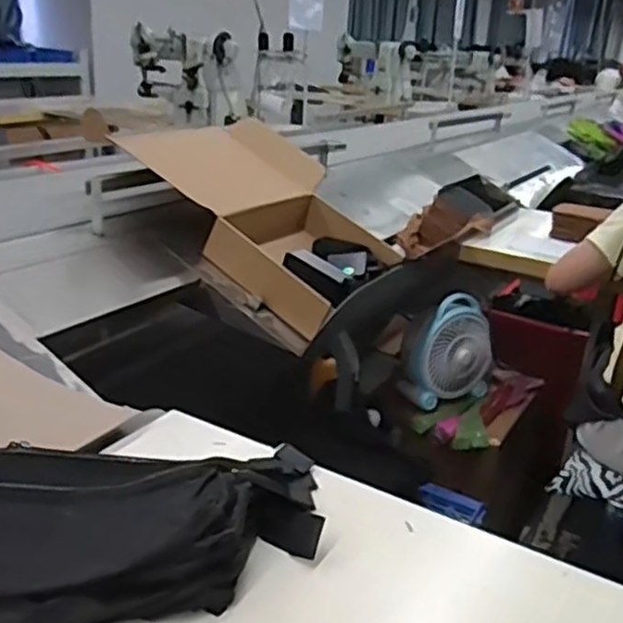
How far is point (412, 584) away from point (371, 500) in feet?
0.338

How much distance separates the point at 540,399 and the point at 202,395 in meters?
1.141

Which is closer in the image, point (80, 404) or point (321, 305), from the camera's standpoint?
point (80, 404)

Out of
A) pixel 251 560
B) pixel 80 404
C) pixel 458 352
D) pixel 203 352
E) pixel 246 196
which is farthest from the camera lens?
pixel 203 352

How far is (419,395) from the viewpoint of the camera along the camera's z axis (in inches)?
64.94

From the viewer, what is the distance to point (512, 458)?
208.0 cm

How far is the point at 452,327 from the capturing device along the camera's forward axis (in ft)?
5.472

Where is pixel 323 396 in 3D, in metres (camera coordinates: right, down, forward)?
(0.027, 0.190, 1.581)

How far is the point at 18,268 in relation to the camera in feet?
3.522

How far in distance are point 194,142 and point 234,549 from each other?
1.131 meters

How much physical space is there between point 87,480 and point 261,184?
990mm

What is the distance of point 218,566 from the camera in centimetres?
52.3

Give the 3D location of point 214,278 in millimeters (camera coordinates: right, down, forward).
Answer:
(-176, -60, 1293)

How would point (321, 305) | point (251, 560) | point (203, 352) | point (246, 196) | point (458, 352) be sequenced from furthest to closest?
point (203, 352)
point (458, 352)
point (246, 196)
point (321, 305)
point (251, 560)

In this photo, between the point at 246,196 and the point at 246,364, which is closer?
the point at 246,196

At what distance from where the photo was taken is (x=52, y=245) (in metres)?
1.151

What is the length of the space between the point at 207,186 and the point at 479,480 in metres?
0.854

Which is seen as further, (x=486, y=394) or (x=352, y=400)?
(x=486, y=394)

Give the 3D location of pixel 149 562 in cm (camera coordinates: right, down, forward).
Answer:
(-11.6, 18.0, 50.4)

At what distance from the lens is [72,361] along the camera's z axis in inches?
83.50

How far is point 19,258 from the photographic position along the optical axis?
42.74 inches

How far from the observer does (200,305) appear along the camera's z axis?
128.5 cm

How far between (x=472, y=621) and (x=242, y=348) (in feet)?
6.647
